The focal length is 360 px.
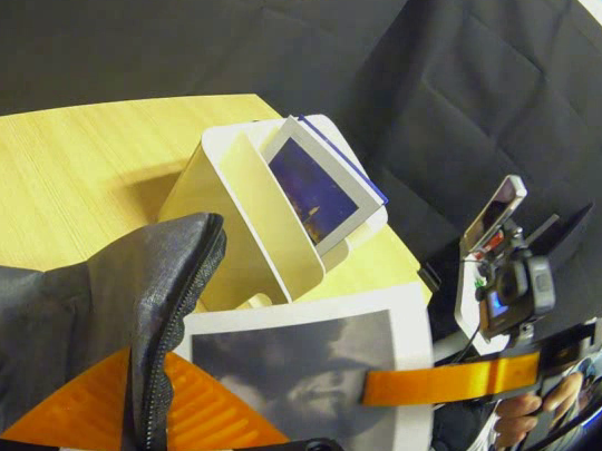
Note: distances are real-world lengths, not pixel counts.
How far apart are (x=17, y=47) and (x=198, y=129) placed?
0.424 metres

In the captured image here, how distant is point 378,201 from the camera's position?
423mm

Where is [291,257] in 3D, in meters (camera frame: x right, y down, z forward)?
(-0.011, 0.047, 0.465)

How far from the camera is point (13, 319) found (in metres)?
0.248

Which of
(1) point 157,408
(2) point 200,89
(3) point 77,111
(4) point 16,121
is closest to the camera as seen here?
(1) point 157,408

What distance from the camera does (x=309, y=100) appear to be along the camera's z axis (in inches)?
47.03

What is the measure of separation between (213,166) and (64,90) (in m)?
0.348

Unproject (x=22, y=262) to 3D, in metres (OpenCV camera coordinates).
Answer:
(-0.319, 0.055, 0.322)

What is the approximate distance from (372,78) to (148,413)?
1302mm

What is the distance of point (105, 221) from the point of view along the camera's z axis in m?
0.436

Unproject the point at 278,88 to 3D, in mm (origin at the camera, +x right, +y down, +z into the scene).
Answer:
(-38, -445, 980)

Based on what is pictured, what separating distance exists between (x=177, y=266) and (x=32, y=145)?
0.487m

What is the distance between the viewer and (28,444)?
5.1 cm

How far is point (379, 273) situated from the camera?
2.602 ft

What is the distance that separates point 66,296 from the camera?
278 mm

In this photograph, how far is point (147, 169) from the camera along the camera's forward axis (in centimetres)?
54.5

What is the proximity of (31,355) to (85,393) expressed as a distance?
0.242m

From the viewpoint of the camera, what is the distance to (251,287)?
1.321 ft

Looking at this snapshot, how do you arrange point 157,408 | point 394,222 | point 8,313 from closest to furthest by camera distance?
point 157,408
point 8,313
point 394,222

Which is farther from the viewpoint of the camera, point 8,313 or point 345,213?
point 345,213

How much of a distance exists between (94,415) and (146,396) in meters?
0.018

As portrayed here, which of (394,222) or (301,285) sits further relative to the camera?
(394,222)

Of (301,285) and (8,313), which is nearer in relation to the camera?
(8,313)
